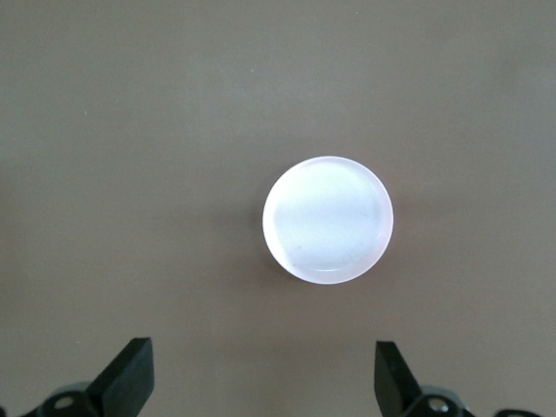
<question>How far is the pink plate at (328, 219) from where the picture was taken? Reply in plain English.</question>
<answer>Somewhere near 55.0 cm.</answer>
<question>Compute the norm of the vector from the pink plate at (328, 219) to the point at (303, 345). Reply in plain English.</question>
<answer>Roughly 20.0 cm.</answer>
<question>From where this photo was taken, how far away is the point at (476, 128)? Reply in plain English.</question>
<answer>It's about 52.5 cm away.</answer>
